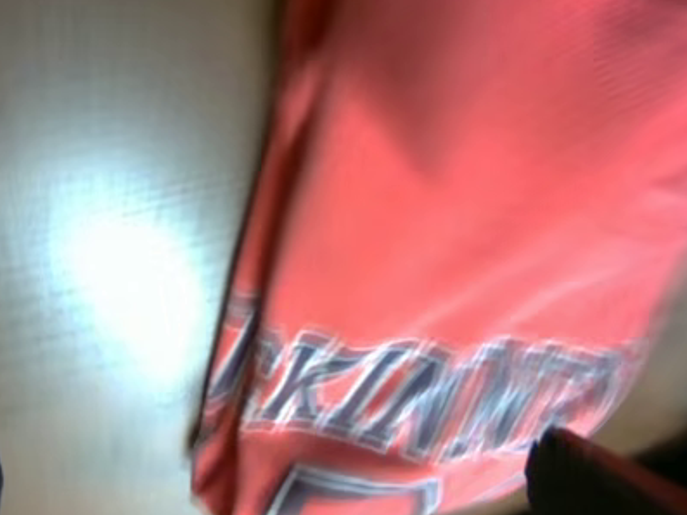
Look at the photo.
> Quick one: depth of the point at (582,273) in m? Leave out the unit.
0.250
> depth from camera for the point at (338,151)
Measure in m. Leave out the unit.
0.164
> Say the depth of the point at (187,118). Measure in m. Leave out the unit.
0.146
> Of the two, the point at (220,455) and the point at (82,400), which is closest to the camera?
point at (82,400)
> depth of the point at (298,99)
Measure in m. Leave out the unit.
0.154
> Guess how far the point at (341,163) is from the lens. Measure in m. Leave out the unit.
0.167
